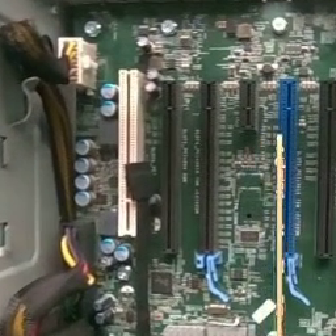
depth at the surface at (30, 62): 23 centimeters
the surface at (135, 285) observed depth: 28 centimeters
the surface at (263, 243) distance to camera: 27 centimeters
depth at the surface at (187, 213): 28 centimeters
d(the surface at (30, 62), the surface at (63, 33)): 7 centimeters
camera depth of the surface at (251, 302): 27 centimeters
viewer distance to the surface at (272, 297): 27 centimeters
